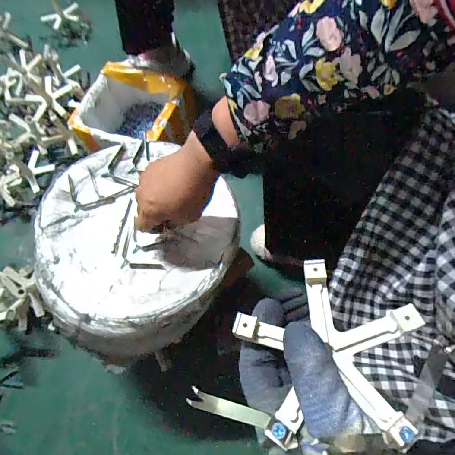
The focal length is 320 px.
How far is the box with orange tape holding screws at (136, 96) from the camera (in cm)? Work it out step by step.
Edge pixels: (72, 113), (198, 113)
True size ~ 27.5 cm
Size in the image = 198 - 72 = 126 px
Distance from the camera = focal length * true size / size in the image = 320 * 27.5 / 126 = 69.8 cm
